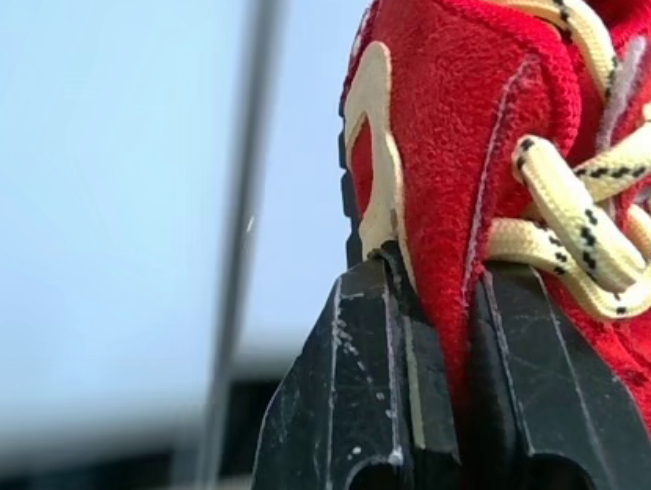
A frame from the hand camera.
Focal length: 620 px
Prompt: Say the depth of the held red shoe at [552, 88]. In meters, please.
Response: 0.075 m.

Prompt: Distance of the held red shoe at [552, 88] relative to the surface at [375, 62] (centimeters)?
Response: 3.5 cm.

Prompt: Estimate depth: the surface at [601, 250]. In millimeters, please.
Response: 72 mm.

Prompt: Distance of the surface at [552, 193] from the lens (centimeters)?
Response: 7.3 cm.

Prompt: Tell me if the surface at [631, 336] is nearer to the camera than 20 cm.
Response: Yep.

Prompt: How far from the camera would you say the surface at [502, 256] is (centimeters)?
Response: 7.7 cm.

